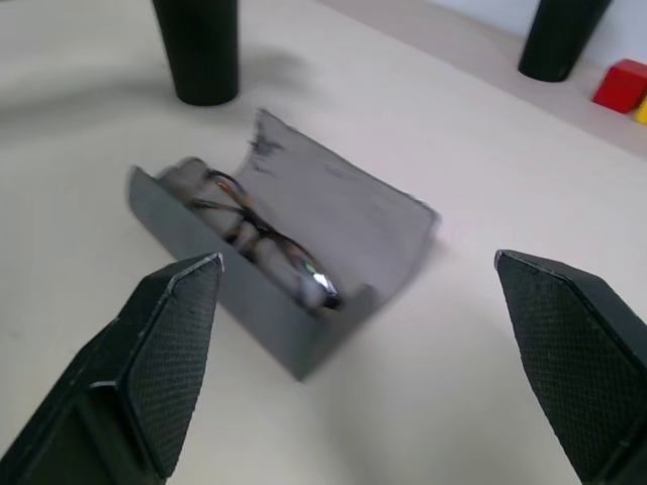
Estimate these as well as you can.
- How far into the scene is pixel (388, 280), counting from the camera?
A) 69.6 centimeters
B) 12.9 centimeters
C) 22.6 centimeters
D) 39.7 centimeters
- C
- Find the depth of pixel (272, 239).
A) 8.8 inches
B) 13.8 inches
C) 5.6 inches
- A
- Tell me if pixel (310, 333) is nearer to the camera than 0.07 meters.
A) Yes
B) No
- B
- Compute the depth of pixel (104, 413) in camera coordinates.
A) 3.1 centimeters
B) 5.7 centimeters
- B
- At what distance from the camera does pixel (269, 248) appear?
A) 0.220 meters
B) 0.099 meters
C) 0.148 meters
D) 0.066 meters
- A
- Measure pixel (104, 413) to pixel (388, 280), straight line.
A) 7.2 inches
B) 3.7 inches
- A
